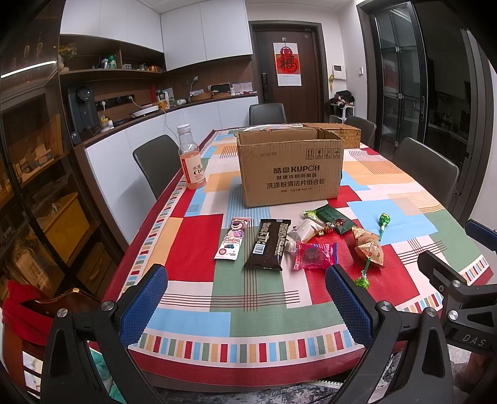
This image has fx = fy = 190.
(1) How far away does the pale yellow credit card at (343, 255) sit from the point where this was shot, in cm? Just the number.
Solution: pale yellow credit card not found
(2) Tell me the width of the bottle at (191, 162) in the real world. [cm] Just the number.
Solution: 5.8
